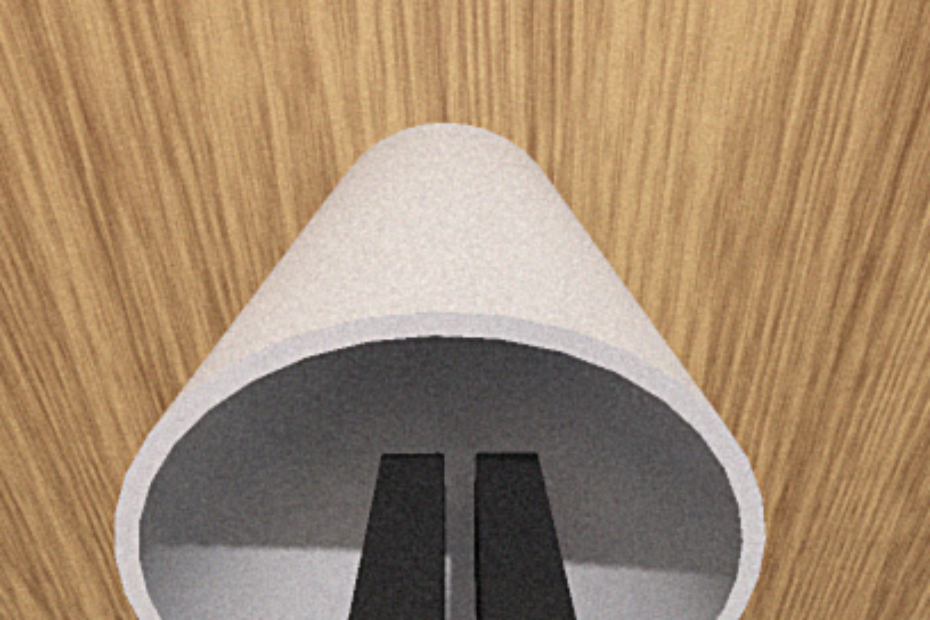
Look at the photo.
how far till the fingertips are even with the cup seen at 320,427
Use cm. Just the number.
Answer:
4.3
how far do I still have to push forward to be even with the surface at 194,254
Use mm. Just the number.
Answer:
96
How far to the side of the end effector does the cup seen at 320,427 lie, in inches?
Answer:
left: 1.2
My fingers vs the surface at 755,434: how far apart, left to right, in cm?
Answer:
right: 9.4
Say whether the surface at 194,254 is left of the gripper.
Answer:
yes
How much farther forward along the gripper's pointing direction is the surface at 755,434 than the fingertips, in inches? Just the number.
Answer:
3.8
